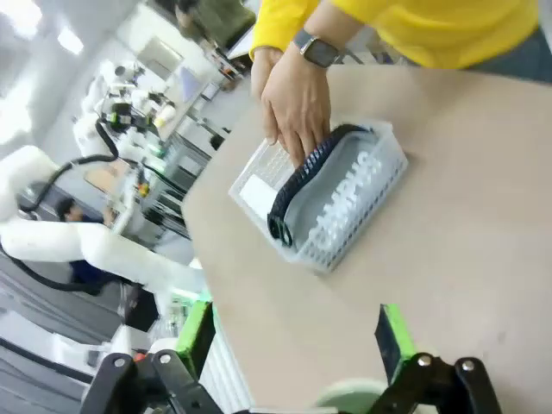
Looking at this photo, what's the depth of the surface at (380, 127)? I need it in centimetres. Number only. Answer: 36.5
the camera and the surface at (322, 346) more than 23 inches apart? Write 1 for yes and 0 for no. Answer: 0
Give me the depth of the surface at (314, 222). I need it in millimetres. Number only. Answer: 397
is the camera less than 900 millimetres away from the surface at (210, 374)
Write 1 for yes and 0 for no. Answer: 1
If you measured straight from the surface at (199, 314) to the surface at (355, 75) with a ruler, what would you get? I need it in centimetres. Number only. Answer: 63.8
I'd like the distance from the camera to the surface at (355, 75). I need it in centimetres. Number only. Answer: 61.9
